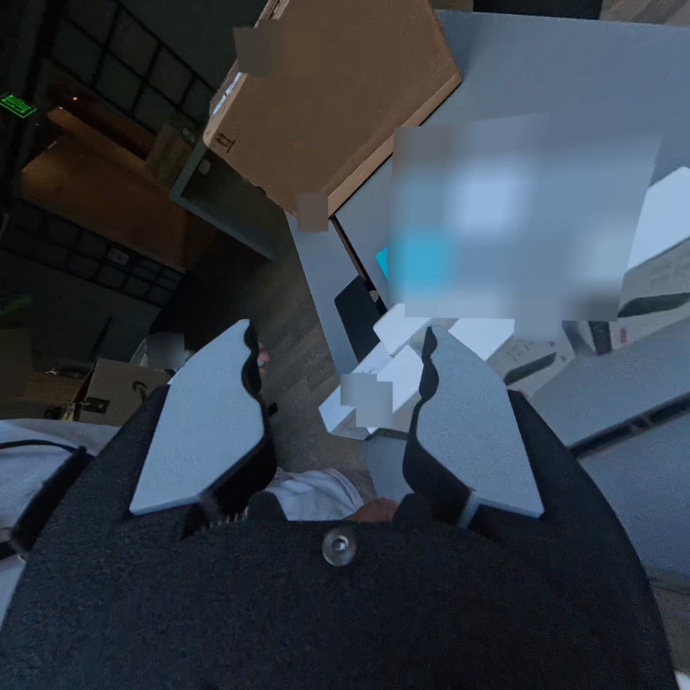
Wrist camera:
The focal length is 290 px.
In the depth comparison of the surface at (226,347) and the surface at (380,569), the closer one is the surface at (380,569).
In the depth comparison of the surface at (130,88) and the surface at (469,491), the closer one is the surface at (469,491).
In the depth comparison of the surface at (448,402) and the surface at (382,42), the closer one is the surface at (448,402).
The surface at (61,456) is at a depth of 35.4 centimetres.
